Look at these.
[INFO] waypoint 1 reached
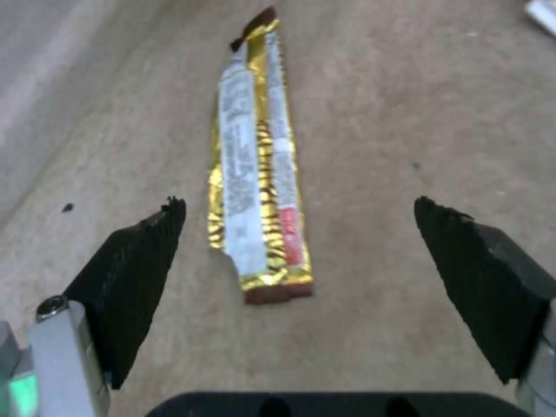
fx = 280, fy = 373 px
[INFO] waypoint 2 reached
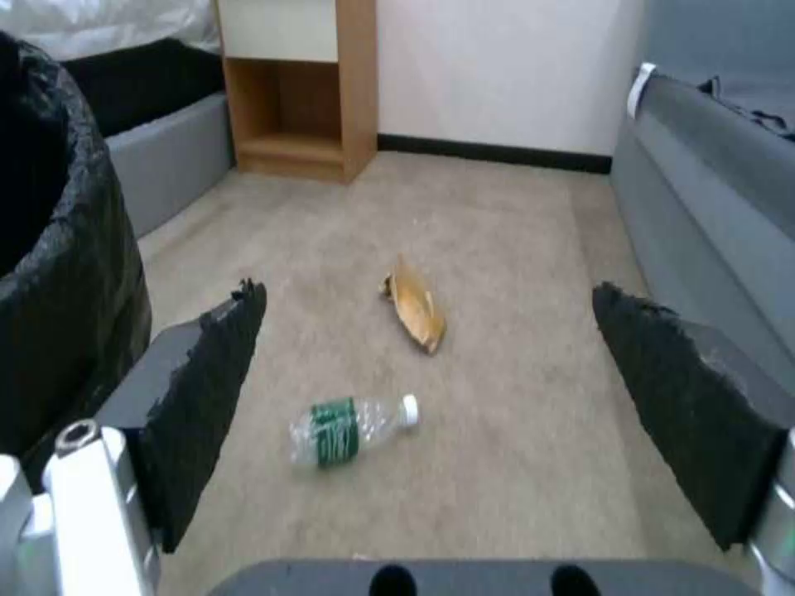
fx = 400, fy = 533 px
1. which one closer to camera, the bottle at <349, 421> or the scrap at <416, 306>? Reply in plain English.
The bottle is nearer the lens.
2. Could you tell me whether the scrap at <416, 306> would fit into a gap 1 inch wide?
No.
